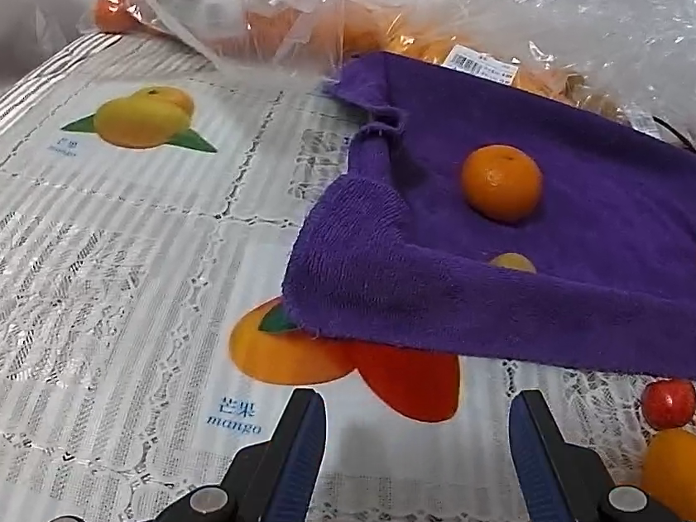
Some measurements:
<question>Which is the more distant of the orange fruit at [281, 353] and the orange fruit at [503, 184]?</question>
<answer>The orange fruit at [503, 184], it's more distant.</answer>
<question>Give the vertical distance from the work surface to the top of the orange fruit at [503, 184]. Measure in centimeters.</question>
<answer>It reaches 3.6cm.</answer>
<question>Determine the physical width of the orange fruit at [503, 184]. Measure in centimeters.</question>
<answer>Something like 4.3cm.</answer>
